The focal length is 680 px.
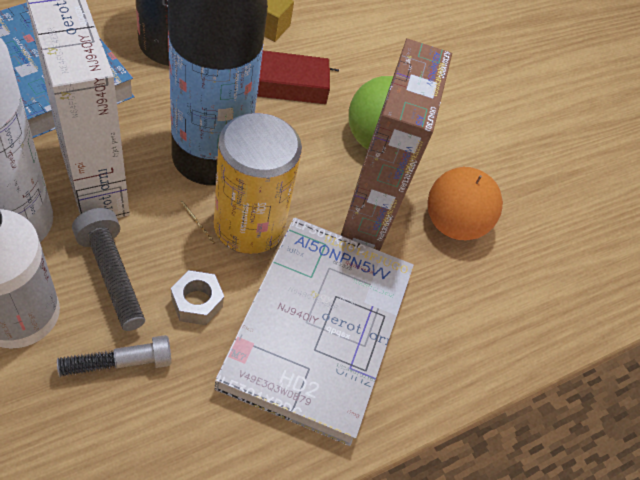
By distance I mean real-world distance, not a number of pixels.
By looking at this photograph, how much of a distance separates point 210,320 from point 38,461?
168 mm

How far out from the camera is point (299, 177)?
68.2 cm

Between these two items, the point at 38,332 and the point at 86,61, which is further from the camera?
the point at 38,332

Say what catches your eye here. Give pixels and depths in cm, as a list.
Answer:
- can (255, 181): 53.0 cm
- box (81, 102): 49.0 cm
- bolt (118, 358): 53.1 cm
- nut (192, 285): 58.4 cm

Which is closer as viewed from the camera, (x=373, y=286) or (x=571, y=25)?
(x=373, y=286)

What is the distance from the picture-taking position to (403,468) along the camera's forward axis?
4.083ft

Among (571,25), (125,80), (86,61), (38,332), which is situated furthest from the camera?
(571,25)

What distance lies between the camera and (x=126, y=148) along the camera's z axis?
2.185 feet

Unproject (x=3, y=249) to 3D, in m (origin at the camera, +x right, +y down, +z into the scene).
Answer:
(-0.211, 0.006, 0.455)

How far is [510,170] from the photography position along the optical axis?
0.73m

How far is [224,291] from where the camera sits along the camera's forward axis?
59.9 centimetres

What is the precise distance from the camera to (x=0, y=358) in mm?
535

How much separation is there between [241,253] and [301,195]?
0.09 metres

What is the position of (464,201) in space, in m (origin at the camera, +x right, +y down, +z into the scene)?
(0.132, -0.035, 0.622)

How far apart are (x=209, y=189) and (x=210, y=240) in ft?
0.19

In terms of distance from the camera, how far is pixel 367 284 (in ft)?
1.98

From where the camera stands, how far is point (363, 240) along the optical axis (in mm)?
636

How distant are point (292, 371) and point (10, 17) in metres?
0.47
